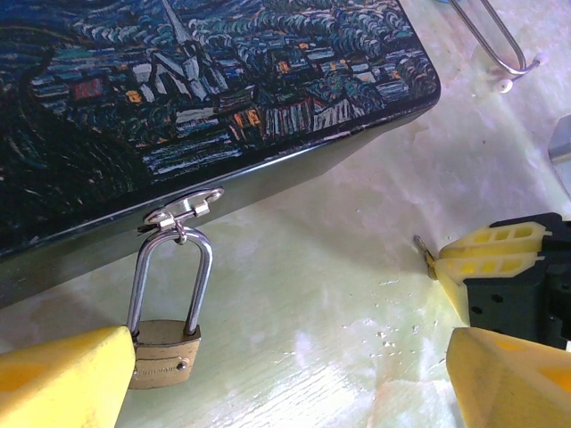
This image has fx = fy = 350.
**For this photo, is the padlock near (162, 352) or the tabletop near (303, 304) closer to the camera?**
padlock

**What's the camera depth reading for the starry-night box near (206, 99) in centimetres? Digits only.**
9.6

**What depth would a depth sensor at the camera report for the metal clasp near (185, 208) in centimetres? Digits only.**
9.5

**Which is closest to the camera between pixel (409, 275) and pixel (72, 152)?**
pixel (72, 152)

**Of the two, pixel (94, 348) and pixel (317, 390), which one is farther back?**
pixel (317, 390)

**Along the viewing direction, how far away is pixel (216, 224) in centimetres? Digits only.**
17.7

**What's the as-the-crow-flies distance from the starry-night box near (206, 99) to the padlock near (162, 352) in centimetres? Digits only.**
9.3

